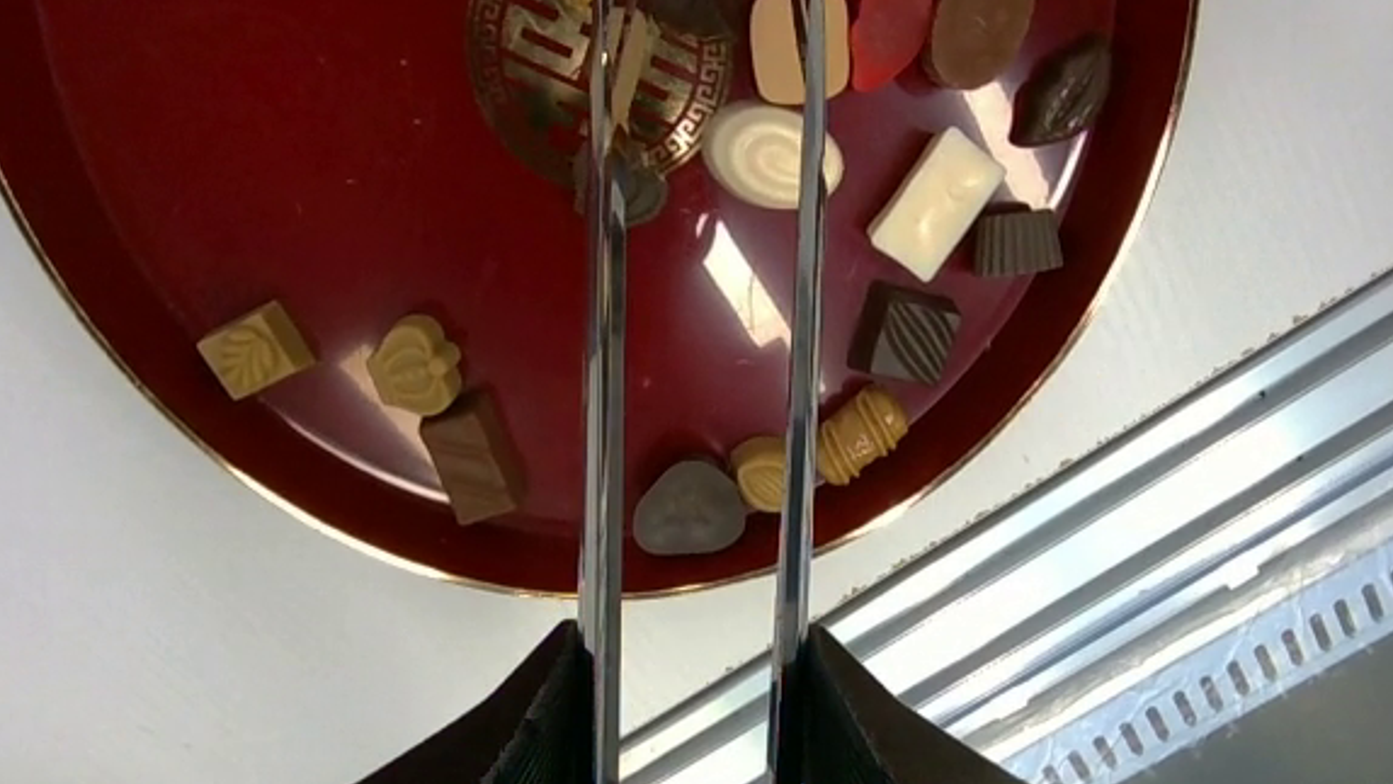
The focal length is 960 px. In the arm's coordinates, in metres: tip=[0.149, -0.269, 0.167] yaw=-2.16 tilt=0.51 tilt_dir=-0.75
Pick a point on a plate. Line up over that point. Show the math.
Plate: at (333, 129)
Spot straight below the gripper: (650, 414)
Gap right in the image ≈ -0.082 m
Gap up in the image ≈ 0.080 m
Image right, in the arm's axes = (cos(yaw), sin(yaw)) = (cos(-2.16), sin(-2.16)) = (-0.556, -0.831)
Image up, in the arm's axes = (-sin(yaw), cos(yaw)) = (0.831, -0.556)
Move = gap right × image right + gap up × image up = -0.082 × (-0.556, -0.831) + 0.080 × (0.831, -0.556) = (0.112, 0.024) m
New position = tip + move = (0.149, -0.269) + (0.112, 0.024) = (0.261, -0.245) m
Length of the move = √(0.112² + 0.024²) = 0.115 m
Already lined up (within 0.02 m)? 0.115 ≥ 0.02, so no
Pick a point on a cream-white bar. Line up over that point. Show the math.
Cream-white bar: at (954, 178)
Spot straight below the gripper: (650, 414)
Gap right in the image ≈ 0.082 m
Gap up in the image ≈ 0.068 m
Image right, in the arm's axes = (cos(yaw), sin(yaw)) = (cos(-2.16), sin(-2.16)) = (-0.556, -0.831)
Image up, in the arm's axes = (-sin(yaw), cos(yaw)) = (0.831, -0.556)
Move = gap right × image right + gap up × image up = 0.082 × (-0.556, -0.831) + 0.068 × (0.831, -0.556) = (0.011, -0.106) m
New position = tip + move = (0.149, -0.269) + (0.011, -0.106) = (0.160, -0.375) m
Length of the move = √(0.011² + (-0.106)²) = 0.107 m
Already lined up (within 0.02 m)? 0.107 ≥ 0.02, so no
